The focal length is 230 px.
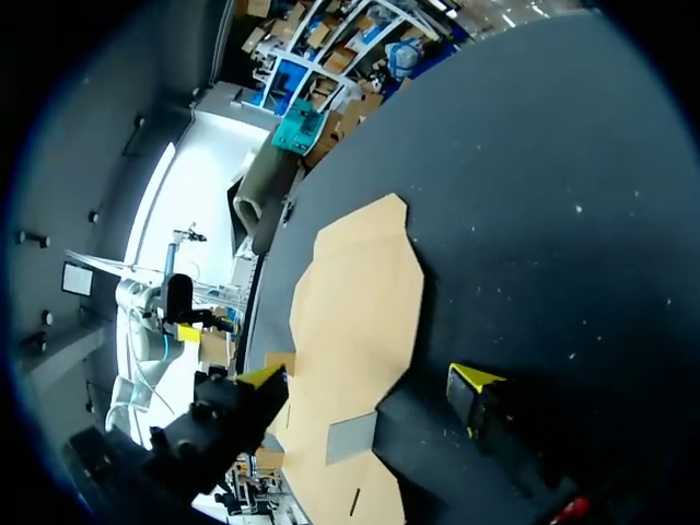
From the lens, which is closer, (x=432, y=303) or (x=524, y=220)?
(x=524, y=220)

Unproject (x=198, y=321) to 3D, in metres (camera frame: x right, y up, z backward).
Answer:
(-0.318, -0.078, -0.349)

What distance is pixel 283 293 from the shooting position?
1.489 ft

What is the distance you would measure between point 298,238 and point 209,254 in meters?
2.833

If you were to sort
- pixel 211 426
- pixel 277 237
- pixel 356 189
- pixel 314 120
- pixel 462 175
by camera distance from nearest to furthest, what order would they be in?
pixel 211 426 → pixel 462 175 → pixel 356 189 → pixel 277 237 → pixel 314 120

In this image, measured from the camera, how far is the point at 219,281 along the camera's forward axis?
2.614m

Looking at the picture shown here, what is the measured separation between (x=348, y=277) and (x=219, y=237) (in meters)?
3.100

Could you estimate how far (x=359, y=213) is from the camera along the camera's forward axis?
25.4cm

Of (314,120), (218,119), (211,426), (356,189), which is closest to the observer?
(211,426)

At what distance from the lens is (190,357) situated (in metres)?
2.183

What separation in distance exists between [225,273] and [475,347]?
125.77 inches

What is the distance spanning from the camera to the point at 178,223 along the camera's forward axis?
225.5cm

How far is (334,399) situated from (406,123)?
12.55 inches

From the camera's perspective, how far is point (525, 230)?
9.7 centimetres

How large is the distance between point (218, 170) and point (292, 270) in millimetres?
3198

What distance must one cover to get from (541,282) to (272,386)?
0.131 meters

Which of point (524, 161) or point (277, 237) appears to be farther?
point (277, 237)

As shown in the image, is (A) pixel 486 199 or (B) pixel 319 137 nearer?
(A) pixel 486 199

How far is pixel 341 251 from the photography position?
10.55 inches

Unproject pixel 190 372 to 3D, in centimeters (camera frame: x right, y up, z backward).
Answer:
(-226.9, -119.7, -216.6)

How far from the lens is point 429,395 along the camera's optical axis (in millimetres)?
122

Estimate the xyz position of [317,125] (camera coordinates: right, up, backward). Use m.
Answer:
(-0.385, 1.255, -1.521)

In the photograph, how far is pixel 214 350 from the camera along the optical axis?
1497 mm
